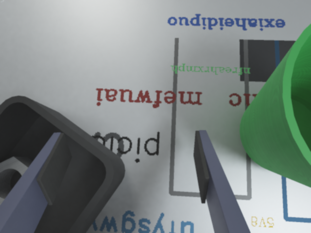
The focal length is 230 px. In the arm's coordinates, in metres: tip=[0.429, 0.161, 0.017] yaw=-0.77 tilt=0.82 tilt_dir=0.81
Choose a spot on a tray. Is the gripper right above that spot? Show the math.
Tray: at (81, 171)
Spot straight below the gripper: (137, 147)
Gap right in the picture: about -0.043 m
Gap up in the picture: about -0.018 m
Picture right, in the arm's axes = (cos(yaw), sin(yaw)) = (cos(-0.77), sin(-0.77)) = (0.718, -0.696)
Picture up, in the arm's axes = (-sin(yaw), cos(yaw)) = (0.696, 0.718)
Move = gap right * picture right + gap up * picture up = -0.043 * (0.718, -0.696) + (-0.018) * (0.696, 0.718) = (-0.043, 0.017) m
New position = tip + move = (0.429, 0.161) + (-0.043, 0.017) = (0.386, 0.178) m
Distance to move = sqrt((-0.043)^2 + 0.017^2) = 0.046 m
Lined up (within 0.02 m)? 0.046 >= 0.02, so no
